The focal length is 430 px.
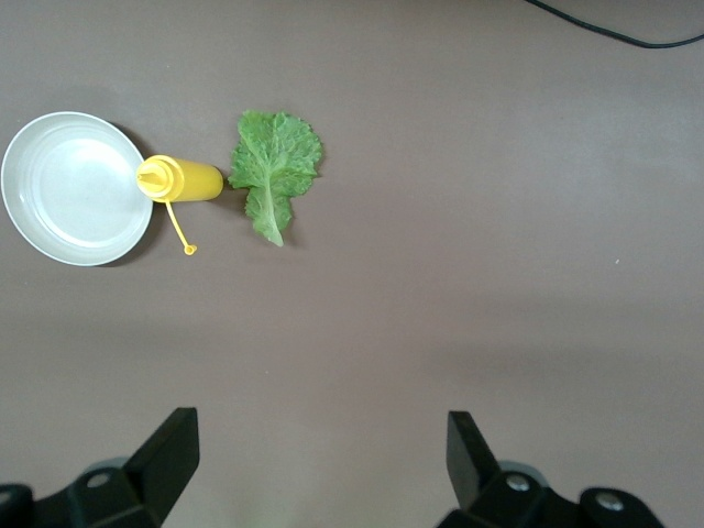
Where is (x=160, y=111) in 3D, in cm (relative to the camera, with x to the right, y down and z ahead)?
(-25.6, -20.3, 55.6)

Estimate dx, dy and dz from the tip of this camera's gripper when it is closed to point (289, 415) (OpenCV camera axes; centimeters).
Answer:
(-8.5, 16.1, 46.5)

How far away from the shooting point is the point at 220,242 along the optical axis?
58.5cm

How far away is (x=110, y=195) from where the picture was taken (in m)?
0.570

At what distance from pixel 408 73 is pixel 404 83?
0.043ft

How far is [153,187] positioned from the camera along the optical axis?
16.50 inches

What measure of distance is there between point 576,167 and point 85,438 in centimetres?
80.9

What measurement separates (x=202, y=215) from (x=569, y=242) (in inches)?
19.65

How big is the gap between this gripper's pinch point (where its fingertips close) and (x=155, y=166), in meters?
0.353

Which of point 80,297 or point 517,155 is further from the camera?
point 80,297

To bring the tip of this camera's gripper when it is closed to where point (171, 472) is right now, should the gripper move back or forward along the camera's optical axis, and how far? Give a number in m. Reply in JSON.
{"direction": "back", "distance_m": 0.037}

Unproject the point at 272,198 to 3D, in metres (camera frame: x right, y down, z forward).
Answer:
(-0.107, -0.088, 0.553)

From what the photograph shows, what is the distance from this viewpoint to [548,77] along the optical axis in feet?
1.765

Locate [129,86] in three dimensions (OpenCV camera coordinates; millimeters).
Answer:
(-295, -235, 551)

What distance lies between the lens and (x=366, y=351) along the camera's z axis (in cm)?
60.8

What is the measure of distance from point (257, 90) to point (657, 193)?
543 millimetres

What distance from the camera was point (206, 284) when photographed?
59.6cm

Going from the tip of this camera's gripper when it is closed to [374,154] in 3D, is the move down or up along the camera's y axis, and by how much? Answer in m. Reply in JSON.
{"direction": "up", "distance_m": 0.206}

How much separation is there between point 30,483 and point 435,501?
2.058 ft

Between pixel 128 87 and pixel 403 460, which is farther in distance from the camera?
pixel 403 460

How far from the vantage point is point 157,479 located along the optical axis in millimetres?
119

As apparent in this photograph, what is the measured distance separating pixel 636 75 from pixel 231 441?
0.750 m

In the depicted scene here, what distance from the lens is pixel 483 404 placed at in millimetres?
617

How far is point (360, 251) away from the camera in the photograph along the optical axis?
1.912ft
